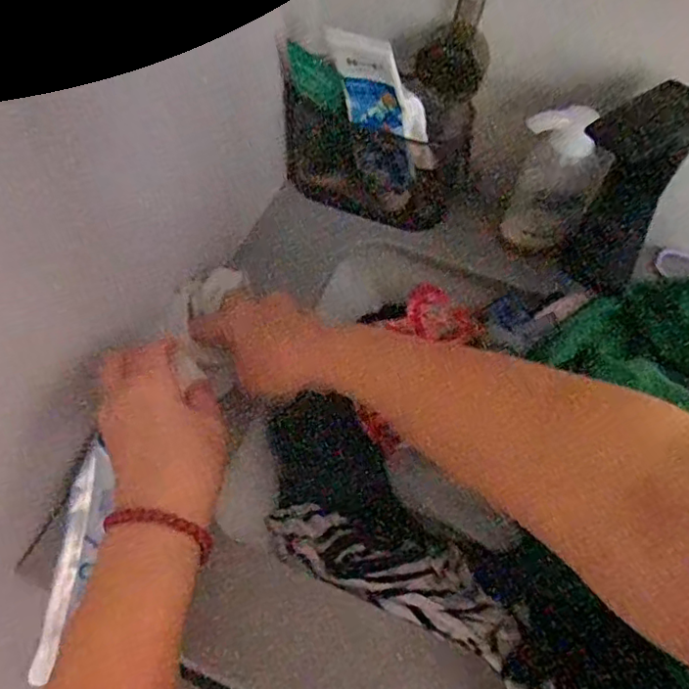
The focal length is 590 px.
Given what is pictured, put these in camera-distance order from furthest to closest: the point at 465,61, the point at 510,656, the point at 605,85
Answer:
1. the point at 465,61
2. the point at 605,85
3. the point at 510,656

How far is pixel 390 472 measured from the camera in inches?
17.75

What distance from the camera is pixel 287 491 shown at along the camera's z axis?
453 millimetres

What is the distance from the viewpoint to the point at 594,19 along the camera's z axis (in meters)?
0.43

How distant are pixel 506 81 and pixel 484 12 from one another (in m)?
0.06

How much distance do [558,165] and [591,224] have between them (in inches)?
2.17

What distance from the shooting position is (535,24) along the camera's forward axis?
18.12 inches

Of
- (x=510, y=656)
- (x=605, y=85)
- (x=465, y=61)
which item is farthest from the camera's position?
(x=465, y=61)

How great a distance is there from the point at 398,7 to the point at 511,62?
0.344 ft

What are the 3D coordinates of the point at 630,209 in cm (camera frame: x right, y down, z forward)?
(21.7, -10.2, 45.1)

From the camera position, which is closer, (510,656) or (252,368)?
(510,656)

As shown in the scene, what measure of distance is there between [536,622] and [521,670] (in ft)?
0.10

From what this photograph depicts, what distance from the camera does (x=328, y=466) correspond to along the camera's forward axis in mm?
456

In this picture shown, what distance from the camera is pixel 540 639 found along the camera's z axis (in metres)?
0.36

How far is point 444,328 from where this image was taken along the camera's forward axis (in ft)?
1.60

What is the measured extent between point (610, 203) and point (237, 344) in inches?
12.22

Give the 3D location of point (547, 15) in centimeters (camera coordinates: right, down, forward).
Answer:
(15.4, -25.0, 45.1)

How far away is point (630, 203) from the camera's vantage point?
45.0 cm

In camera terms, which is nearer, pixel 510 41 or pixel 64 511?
pixel 64 511

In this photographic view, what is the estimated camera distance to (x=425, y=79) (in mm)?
511

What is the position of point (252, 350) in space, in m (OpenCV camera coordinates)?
(-0.074, 0.005, 0.474)

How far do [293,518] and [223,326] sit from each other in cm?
15.7

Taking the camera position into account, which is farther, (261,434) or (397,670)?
(261,434)
